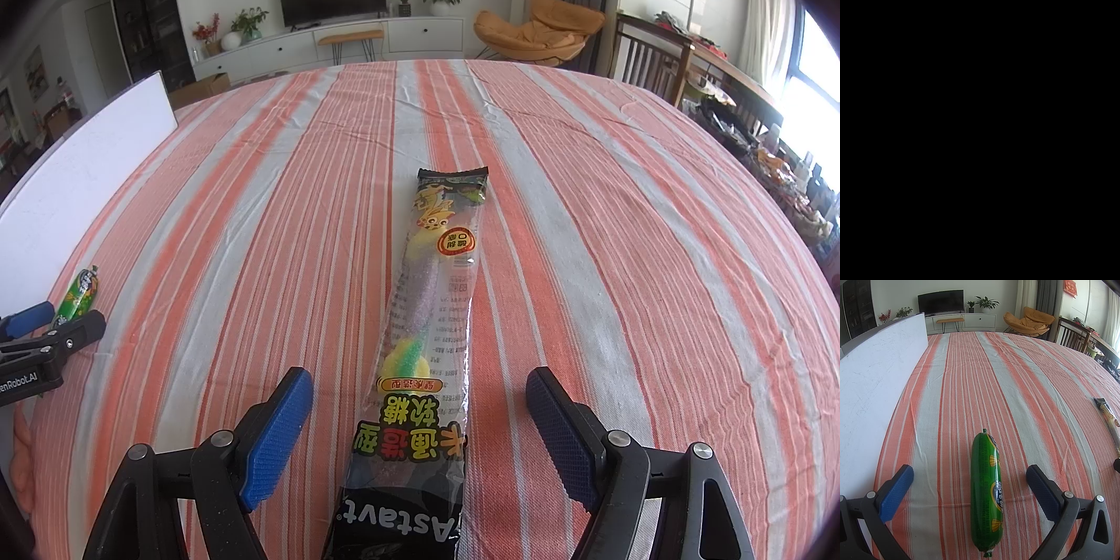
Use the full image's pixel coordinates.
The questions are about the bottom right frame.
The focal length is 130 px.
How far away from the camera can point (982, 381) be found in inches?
7.51

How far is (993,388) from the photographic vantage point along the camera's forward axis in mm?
182

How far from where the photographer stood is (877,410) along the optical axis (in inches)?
4.22

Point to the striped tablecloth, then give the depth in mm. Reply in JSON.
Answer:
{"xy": [989, 377], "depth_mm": 200}

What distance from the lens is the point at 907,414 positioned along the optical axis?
0.473 feet

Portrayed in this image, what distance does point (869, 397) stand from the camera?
0.301 feet

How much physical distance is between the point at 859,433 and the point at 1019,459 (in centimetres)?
14.7

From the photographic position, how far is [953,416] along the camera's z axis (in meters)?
0.15

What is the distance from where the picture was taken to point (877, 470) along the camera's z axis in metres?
0.10

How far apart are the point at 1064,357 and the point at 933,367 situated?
0.40m

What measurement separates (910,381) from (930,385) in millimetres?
41

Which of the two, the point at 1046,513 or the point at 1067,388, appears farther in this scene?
the point at 1067,388

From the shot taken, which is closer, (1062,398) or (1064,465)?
(1064,465)

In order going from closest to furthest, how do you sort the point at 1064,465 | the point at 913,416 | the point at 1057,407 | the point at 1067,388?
the point at 1064,465
the point at 913,416
the point at 1057,407
the point at 1067,388

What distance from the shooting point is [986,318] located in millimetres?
1994

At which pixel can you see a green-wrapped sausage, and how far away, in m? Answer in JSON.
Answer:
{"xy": [985, 492], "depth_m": 0.078}

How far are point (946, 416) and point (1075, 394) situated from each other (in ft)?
0.75

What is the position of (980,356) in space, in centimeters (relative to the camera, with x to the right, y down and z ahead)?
(0.2, -13.2, 25.1)

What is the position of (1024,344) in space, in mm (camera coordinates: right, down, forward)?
(141, -234, 343)

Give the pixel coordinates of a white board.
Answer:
(848, 400)
